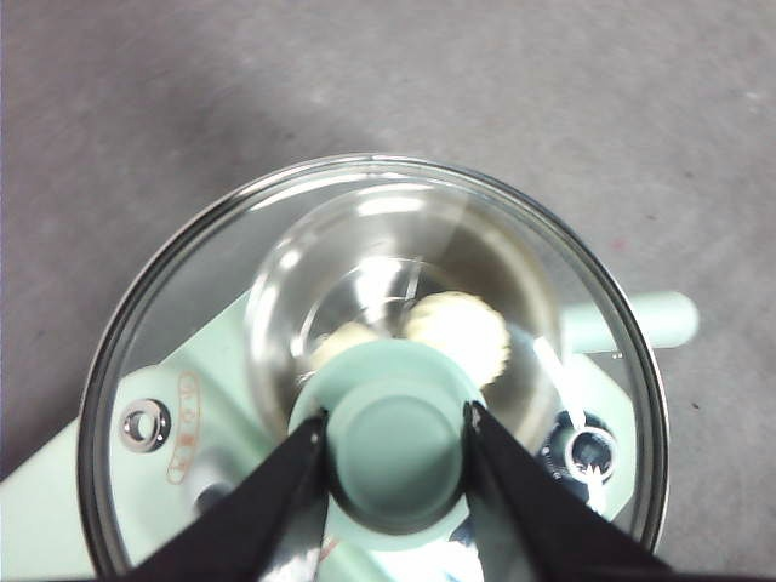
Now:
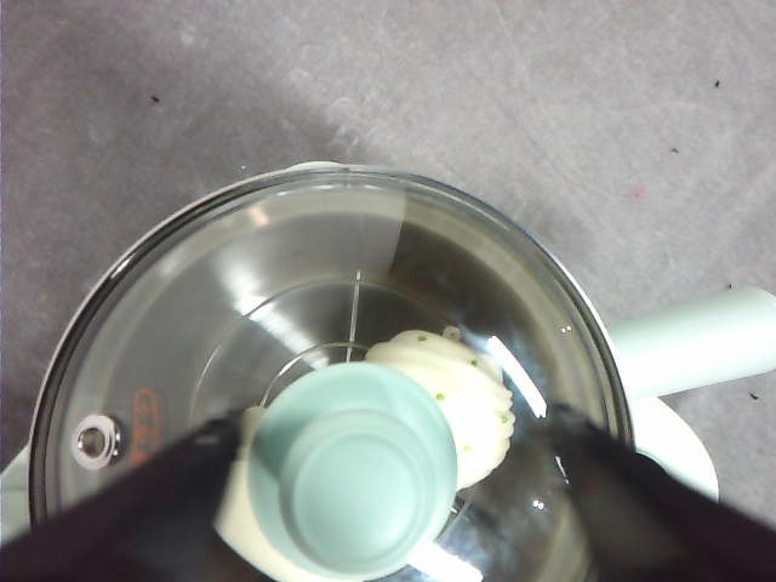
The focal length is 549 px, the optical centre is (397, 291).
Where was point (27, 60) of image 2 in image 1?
[209, 98]
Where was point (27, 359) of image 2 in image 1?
[178, 295]
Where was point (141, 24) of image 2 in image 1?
[288, 86]
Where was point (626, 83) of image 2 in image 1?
[620, 166]
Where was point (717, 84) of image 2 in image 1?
[688, 175]
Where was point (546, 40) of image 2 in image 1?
[564, 130]
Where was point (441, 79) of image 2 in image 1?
[487, 147]
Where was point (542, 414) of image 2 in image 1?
[525, 336]
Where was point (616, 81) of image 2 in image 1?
[612, 164]
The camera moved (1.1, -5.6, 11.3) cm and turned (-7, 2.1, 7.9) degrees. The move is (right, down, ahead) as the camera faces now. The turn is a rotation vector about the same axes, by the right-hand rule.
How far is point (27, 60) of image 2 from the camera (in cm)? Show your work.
Match in image 1: (209, 98)
Lens distortion: small
With the camera's turn undone = (209, 98) rotated by (7, -2.1, -7.9) degrees = (145, 47)
Disparity in x = 145 - 27 = 118 px
Pixels from centre = 145 - 397 = -252 px
Depth = (focal length · move right - pixels from centre · move ahead) / disparity = (549 · 1.1 - (-252) · 11.3) / 118 = (603.9 - (-2847.6)) / 118 = 3451.5 / 118 = 29.2 cm
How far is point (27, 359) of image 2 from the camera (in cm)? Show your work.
Match in image 1: (178, 295)
Lens distortion: small
With the camera's turn undone = (178, 295) rotated by (7, -2.1, -7.9) degrees = (152, 260)
Disparity in x = 152 - 27 = 125 px
Pixels from centre = 152 - 397 = -245 px
Depth = (focal length · move right - pixels from centre · move ahead) / disparity = (549 · 1.1 - (-245) · 11.3) / 125 = (603.9 - (-2768.5)) / 125 = 3372.4 / 125 = 27.0 cm
